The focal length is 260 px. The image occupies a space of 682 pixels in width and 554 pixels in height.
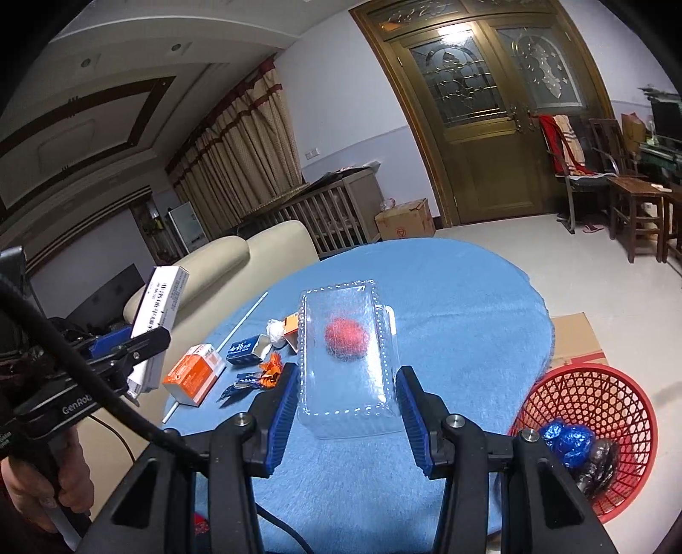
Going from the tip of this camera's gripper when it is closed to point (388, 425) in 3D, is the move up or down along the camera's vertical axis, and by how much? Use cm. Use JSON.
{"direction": "down", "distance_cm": 2.4}

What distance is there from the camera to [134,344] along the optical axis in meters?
0.14

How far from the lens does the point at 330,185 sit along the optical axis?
6.914 ft

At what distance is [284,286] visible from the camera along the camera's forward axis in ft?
2.86

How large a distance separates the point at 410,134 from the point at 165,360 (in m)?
2.60

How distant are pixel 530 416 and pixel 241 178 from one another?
3847mm

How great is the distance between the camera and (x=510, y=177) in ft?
6.33

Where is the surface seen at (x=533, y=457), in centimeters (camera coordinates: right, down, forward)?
(5.6, 4.7, 5.2)

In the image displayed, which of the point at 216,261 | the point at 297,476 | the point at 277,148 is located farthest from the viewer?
the point at 277,148

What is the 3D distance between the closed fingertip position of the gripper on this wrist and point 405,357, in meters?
0.26

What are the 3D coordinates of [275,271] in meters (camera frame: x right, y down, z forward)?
(-0.283, -0.121, 1.045)

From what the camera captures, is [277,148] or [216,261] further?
[277,148]

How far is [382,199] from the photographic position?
8.525 ft

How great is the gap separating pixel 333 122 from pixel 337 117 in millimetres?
77

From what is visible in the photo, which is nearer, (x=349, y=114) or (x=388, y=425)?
(x=388, y=425)

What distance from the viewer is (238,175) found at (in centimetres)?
315.9

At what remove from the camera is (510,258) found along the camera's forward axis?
1.54 m

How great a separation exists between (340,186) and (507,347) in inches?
82.11

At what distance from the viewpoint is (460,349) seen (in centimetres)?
33.1

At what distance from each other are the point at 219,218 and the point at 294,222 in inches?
129.26

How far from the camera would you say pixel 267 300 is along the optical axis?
2.702ft

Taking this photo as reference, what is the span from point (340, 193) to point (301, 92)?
1504mm

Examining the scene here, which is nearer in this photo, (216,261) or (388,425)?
(388,425)

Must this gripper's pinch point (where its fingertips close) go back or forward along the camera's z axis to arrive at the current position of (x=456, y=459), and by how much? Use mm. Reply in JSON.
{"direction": "back", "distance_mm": 70}

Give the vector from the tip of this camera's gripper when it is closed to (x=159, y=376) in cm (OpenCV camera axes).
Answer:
(-14.9, 2.4, 3.5)

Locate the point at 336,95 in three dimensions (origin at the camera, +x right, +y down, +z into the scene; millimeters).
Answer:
(-85, -2165, 2133)

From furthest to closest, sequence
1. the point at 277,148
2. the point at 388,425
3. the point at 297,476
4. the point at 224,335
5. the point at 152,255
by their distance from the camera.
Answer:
the point at 152,255, the point at 277,148, the point at 224,335, the point at 297,476, the point at 388,425
